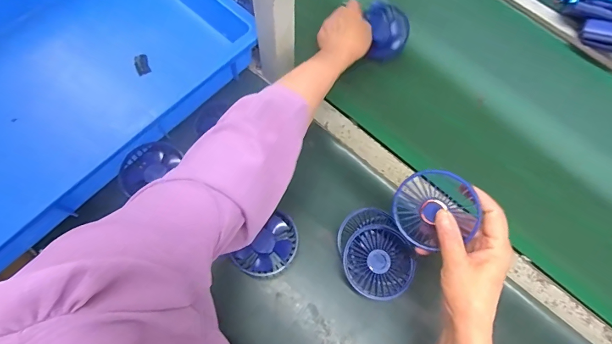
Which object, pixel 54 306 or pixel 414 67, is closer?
pixel 54 306

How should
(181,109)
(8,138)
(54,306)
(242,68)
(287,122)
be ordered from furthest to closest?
(8,138) > (242,68) > (181,109) > (287,122) > (54,306)

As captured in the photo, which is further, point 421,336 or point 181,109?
point 181,109

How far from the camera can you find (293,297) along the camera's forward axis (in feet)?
1.528

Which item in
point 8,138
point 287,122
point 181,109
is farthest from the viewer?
point 8,138

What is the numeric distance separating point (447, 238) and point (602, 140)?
1.509ft

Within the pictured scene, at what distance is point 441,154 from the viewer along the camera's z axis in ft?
2.301

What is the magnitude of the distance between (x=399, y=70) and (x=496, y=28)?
0.186 metres

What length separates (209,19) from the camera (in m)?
0.614

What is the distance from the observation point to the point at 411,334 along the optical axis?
1.488 feet

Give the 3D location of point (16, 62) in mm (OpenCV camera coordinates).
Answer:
(-469, -178, 582)

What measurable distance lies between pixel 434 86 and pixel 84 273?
2.134ft

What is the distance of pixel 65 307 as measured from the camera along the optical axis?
172 millimetres

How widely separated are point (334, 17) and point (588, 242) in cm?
56.3

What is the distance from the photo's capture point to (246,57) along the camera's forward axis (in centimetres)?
53.6

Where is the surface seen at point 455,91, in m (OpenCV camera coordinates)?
(0.284, -0.154, 0.682)

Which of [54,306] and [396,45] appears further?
[396,45]

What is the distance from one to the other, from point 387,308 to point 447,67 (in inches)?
17.99

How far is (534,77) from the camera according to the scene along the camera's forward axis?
2.134 ft

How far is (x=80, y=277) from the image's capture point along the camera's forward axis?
0.583 ft

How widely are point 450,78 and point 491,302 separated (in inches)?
18.20

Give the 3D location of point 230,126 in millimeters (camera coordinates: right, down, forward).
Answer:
(-74, -45, 357)

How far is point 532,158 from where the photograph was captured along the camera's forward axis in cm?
66.1
